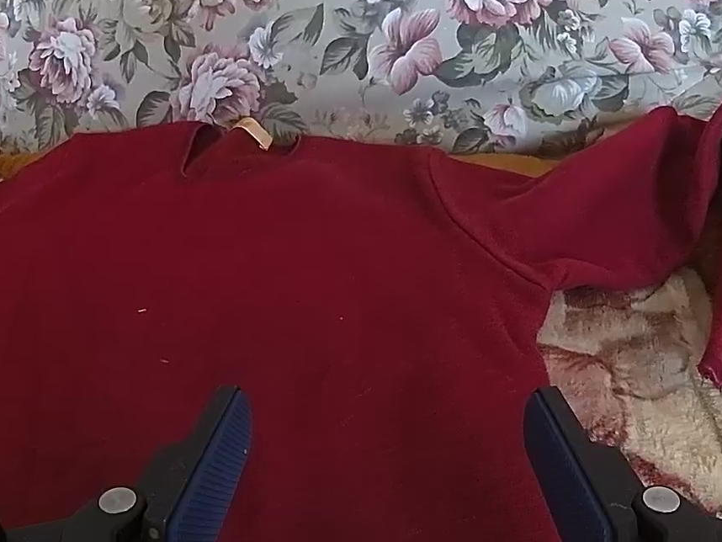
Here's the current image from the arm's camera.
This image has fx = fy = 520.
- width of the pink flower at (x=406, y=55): 0.057 metres
